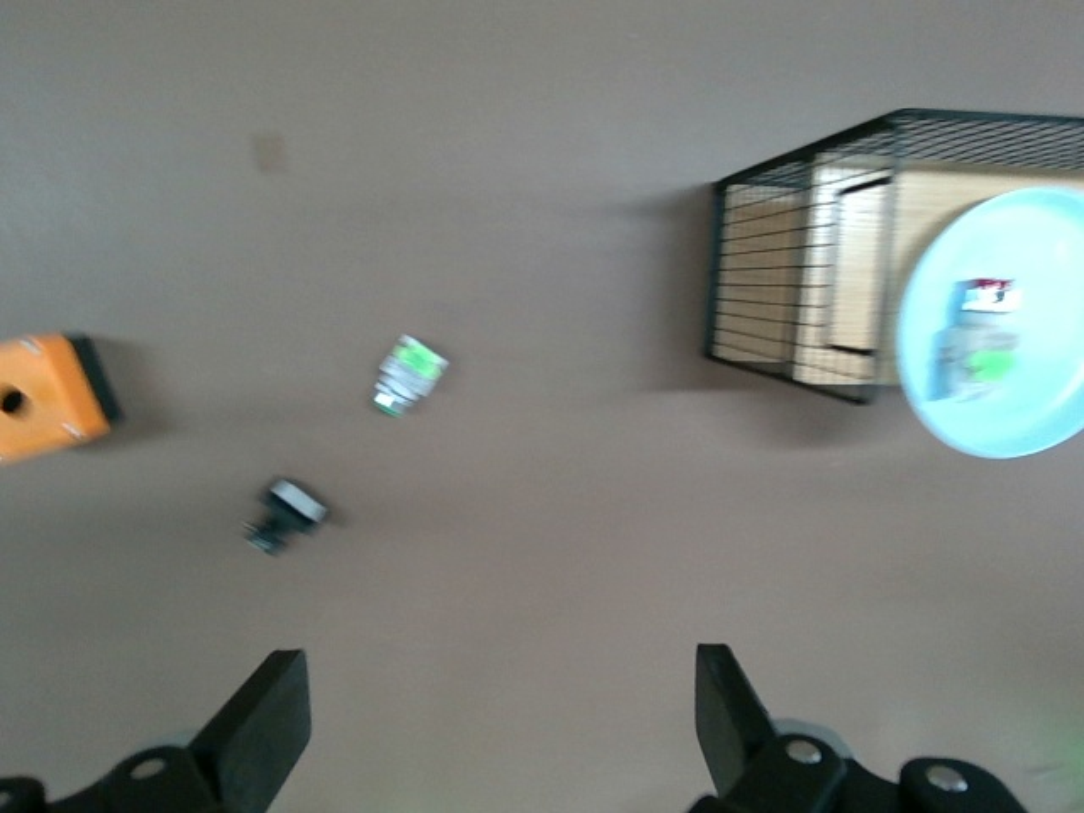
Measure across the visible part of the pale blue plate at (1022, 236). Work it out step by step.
Real size ~ 17.6 cm
Edges: (990, 200), (990, 456)
Apparent size = 456 - 200 = 256 px
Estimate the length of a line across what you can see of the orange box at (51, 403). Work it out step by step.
Real size ~ 8.2 cm
Edges: (33, 336), (63, 446)
Apparent size = sqrt((63 - 33)**2 + (446 - 336)**2) = 114 px
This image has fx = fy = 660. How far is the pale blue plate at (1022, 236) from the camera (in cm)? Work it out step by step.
Distance from the camera = focal length * real size / apparent size = 660 * 17.6 / 256 = 45.4 cm
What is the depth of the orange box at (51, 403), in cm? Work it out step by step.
Distance from the camera = focal length * real size / apparent size = 660 * 8.2 / 114 = 47.5 cm
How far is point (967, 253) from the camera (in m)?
0.442
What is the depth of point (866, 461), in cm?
65.2
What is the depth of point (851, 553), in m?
0.670
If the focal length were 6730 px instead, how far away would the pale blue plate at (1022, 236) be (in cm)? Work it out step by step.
Distance from the camera = focal length * real size / apparent size = 6730 * 17.6 / 256 = 462.7 cm
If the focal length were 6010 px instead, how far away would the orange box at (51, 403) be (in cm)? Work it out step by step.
Distance from the camera = focal length * real size / apparent size = 6010 * 8.2 / 114 = 432.3 cm
